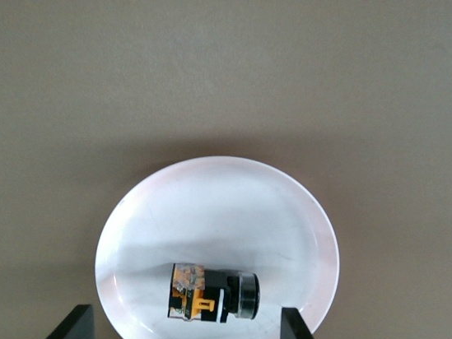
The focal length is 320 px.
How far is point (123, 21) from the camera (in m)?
0.213
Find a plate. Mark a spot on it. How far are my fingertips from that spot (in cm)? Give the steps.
Where the fingertips would meet: pixel (190, 314), depth ≈ 16.4 cm
Plate: pixel (217, 213), depth ≈ 24.6 cm
Ahead = object depth - fingertip depth = 24.6 - 16.4 = 8.2 cm
Right of the fingertips ≈ 1.6 cm
Down from the fingertips ≈ -4.8 cm
Distance = √(ahead² + right² + down²) = √(8.2² + 1.6² + (-4.8)²) = 9.6 cm
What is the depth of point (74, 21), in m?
0.212
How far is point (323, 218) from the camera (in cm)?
23.4
